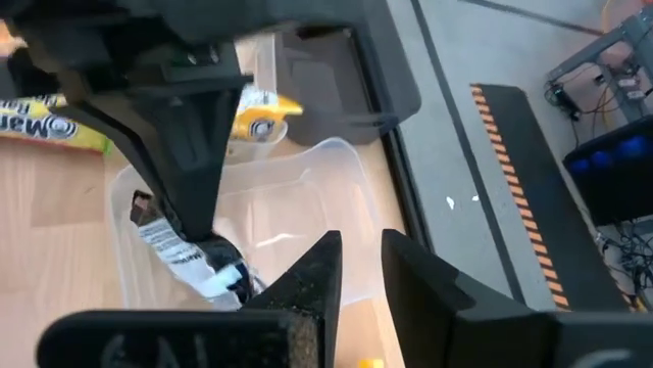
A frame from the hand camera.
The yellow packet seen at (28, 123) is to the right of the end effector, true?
Nope.
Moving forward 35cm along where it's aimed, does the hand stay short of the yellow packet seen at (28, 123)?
Nope.
